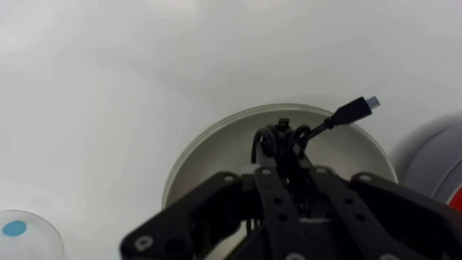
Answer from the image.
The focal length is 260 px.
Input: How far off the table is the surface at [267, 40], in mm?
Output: 0
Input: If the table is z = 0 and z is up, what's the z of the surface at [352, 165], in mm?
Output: 24
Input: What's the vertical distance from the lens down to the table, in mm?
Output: 260
